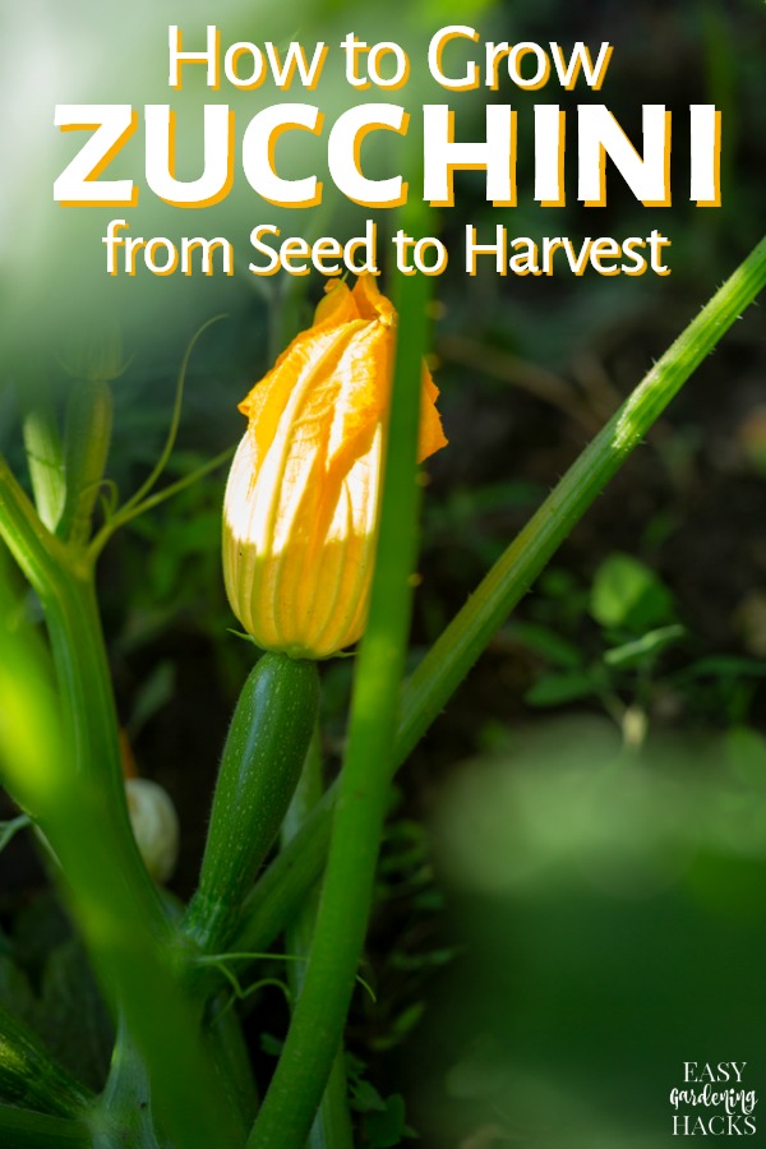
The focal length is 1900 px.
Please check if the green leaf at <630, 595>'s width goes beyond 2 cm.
Yes.
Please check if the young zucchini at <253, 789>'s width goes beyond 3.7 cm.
No.
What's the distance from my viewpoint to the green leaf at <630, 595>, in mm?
794 mm.
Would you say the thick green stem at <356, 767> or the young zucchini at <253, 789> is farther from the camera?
The young zucchini.
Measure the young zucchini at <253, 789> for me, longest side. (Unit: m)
0.095 m.
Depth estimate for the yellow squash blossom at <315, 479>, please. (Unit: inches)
22.3 in.
